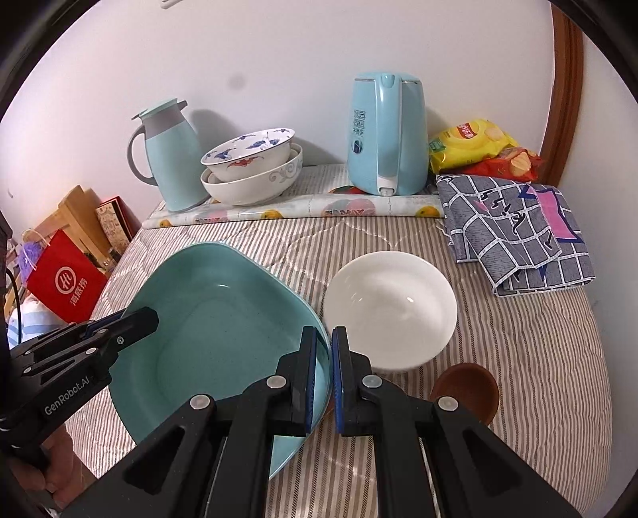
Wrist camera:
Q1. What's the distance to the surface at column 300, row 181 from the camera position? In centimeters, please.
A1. 46.5 cm

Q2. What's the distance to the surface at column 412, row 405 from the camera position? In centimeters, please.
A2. 6.7 cm

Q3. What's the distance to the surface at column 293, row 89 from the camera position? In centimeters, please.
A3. 38.4 cm

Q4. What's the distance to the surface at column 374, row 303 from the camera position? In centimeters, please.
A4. 25.9 cm

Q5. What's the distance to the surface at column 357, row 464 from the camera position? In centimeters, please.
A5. 17.4 cm

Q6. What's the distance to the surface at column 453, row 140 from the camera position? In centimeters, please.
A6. 35.9 cm

